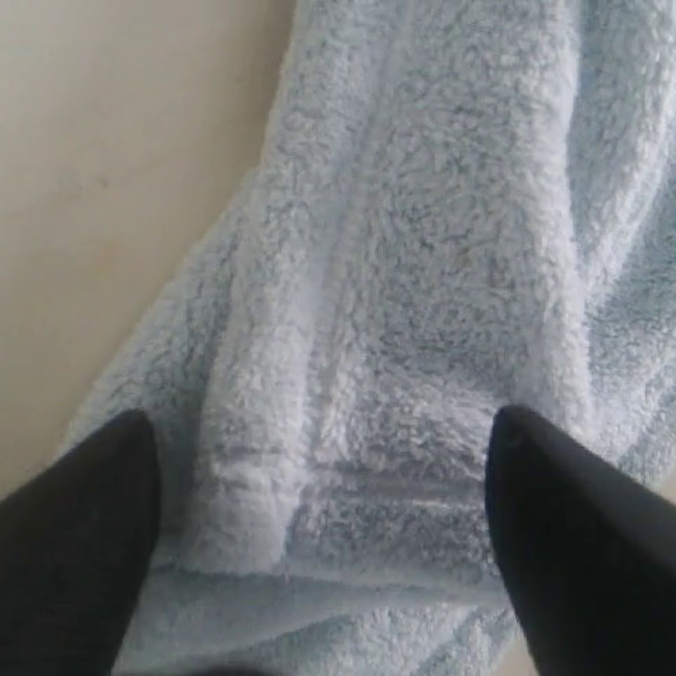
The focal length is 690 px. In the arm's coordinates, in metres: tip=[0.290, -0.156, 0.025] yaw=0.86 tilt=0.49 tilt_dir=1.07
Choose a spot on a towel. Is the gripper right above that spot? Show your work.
Towel: pixel (509, 200)
Where the gripper would land: (299, 458)
Offset right in the picture ≈ 0.043 m
Offset up in the picture ≈ 0.047 m
Picture right, in the arm's axes = (cos(yaw), sin(yaw)) = (cos(0.86), sin(0.86)) = (0.652, 0.758)
Picture up, in the arm's axes = (-sin(yaw), cos(yaw)) = (-0.758, 0.652)
Move = offset right * picture right + offset up * picture up = 0.043 * (0.652, 0.758) + 0.047 * (-0.758, 0.652) = (-0.008, 0.063) m
New position = tip + move = (0.290, -0.156) + (-0.008, 0.063) = (0.282, -0.093) m
Distance to move = sqrt((-0.008)^2 + 0.063^2) = 0.064 m
Lined up (within 0.02 m)? 0.064 >= 0.02, so no
